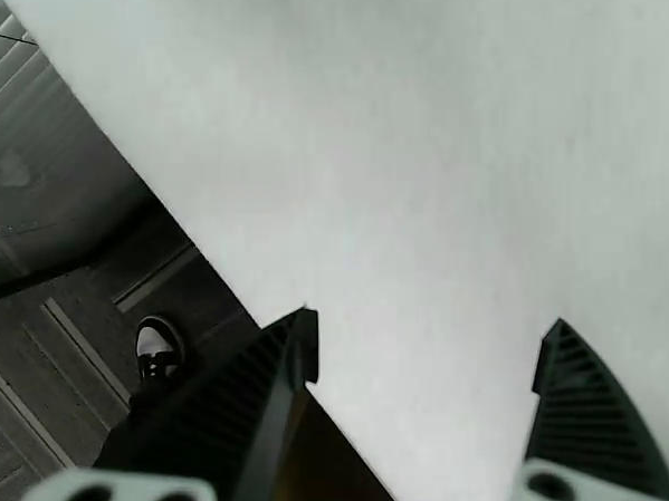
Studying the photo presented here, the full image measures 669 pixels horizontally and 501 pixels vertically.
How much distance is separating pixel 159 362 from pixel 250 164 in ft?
3.305

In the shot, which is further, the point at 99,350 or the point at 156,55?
the point at 99,350

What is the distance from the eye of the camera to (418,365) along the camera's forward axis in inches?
8.36

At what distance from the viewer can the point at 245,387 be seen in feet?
0.331

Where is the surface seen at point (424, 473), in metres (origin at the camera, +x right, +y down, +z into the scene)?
(0.040, 0.100, 0.225)

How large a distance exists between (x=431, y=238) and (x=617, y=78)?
85mm

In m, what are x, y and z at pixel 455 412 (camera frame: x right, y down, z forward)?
(0.052, 0.069, 0.215)

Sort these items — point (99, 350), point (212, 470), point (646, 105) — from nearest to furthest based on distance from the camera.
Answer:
point (212, 470)
point (646, 105)
point (99, 350)

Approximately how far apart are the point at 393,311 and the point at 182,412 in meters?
0.127

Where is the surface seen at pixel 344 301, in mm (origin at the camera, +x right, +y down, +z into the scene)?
(4, 21, 210)

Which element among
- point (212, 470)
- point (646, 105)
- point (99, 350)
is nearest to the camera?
point (212, 470)

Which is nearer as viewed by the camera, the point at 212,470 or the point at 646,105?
the point at 212,470

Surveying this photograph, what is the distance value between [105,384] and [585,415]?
3.951 feet

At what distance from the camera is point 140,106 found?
20.3 centimetres

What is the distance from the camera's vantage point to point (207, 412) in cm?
9.3

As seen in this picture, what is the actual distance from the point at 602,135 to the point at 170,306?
1.039 meters

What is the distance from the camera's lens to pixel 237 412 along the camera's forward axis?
94 millimetres

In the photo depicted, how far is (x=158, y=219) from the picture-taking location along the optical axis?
1.057m

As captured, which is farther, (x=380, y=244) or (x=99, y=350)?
(x=99, y=350)

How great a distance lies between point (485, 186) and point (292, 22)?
0.309 ft

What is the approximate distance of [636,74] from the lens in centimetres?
17.5

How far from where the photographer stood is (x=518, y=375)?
0.206 meters

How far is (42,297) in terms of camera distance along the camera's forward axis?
1097 millimetres
